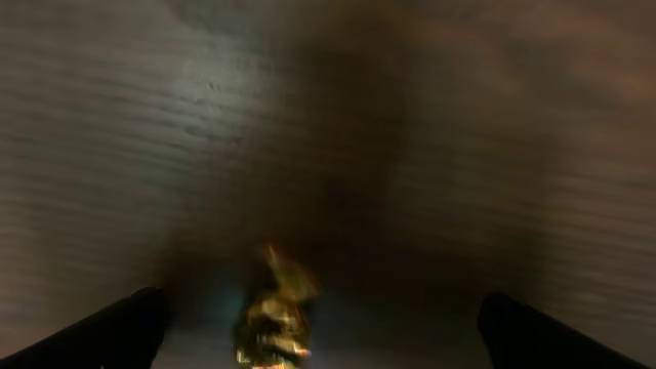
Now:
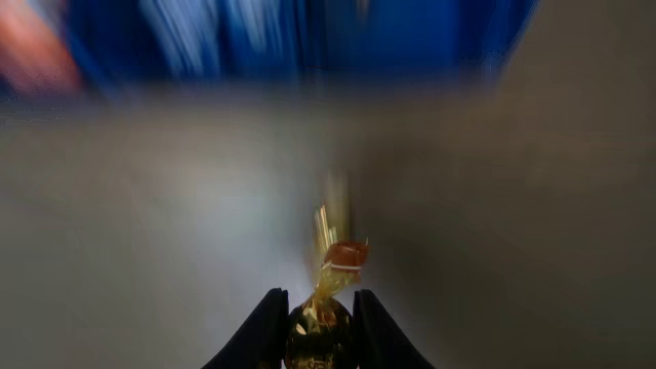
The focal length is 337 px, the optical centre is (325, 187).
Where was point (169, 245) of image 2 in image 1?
[537, 228]
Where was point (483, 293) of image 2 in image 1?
out of view
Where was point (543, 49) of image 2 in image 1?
out of view
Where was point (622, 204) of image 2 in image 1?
out of view
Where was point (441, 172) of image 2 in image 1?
out of view
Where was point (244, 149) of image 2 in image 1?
out of view
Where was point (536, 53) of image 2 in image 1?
out of view
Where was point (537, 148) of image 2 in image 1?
out of view
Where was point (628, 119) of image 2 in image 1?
out of view
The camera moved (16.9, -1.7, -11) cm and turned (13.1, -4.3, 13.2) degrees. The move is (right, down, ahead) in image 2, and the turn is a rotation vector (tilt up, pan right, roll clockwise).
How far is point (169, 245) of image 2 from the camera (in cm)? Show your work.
Same point in image 1: (537, 228)
Lens distortion: small
Without the rotation = (537, 228) rotated by (-13.1, 4.3, -13.2) degrees = (597, 255)
Shift in x = 597 − 169 = 428 px
Pixels from centre = 597 − 325 = 272 px
Depth = (focal length × move right − pixels from centre × move ahead) ÷ shift = (337 × 16.9 − 272 × (-11)) ÷ 428 = (5695.3 − (-2992)) ÷ 428 = 8687.3 ÷ 428 = 20.3 cm
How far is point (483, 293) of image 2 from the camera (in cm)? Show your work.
Same point in image 1: out of view, so can't triangulate
Depth by eye ≈ 20.0 cm
